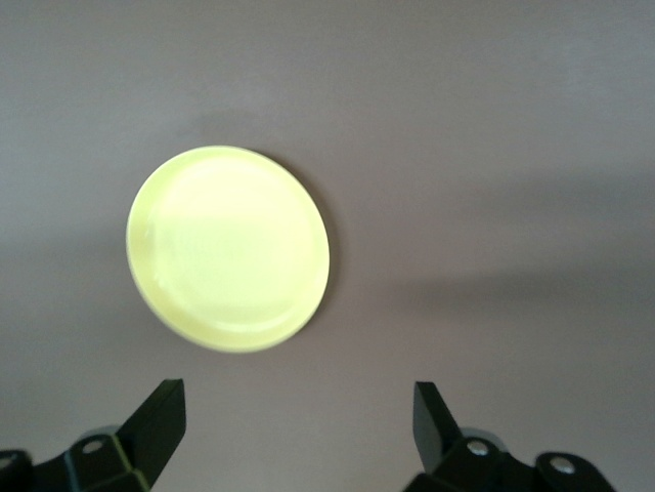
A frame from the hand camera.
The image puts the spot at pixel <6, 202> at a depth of 38.4 cm.
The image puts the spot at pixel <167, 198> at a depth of 34.9 cm.
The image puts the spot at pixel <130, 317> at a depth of 39.6 cm.
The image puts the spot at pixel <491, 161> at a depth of 31.1 cm.
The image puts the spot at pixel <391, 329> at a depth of 35.8 cm.
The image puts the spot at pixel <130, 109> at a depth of 34.3 cm.
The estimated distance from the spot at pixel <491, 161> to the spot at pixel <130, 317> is 36.6 cm.
